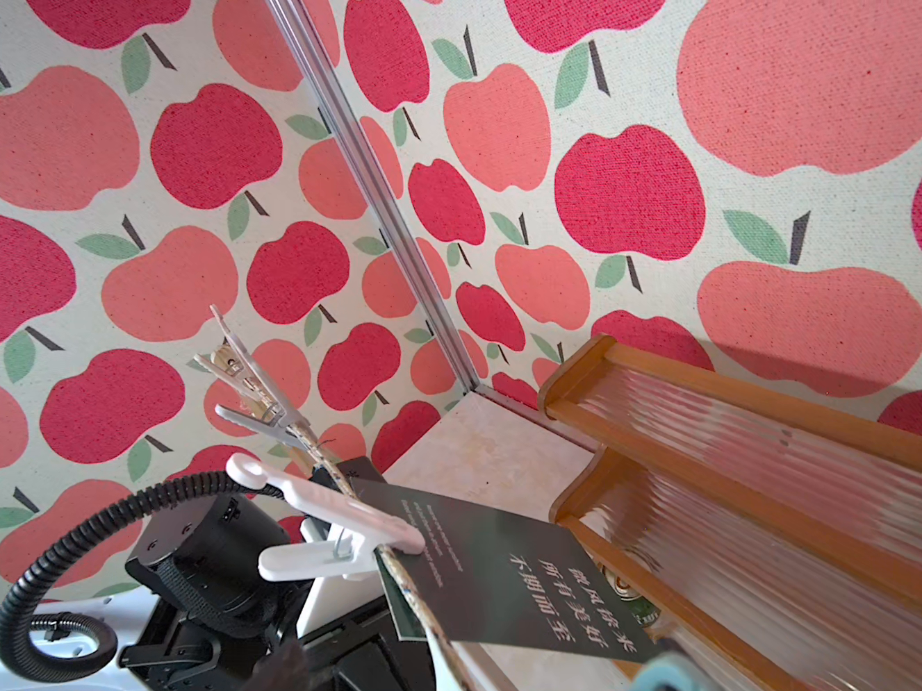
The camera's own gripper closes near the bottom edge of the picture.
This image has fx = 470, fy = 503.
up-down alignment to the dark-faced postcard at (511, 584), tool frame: Down 2.4 inches.
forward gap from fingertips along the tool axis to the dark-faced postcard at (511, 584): 3.1 inches.
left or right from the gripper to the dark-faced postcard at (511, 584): Right.
